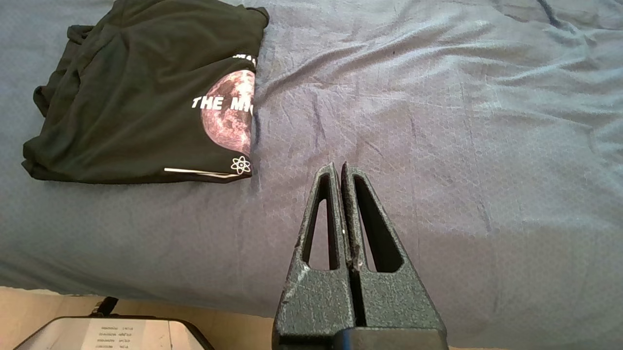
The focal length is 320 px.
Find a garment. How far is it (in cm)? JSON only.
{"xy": [141, 92], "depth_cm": 38.7}
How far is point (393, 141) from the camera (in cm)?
35.8
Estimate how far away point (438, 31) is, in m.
0.446
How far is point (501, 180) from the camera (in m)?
0.330
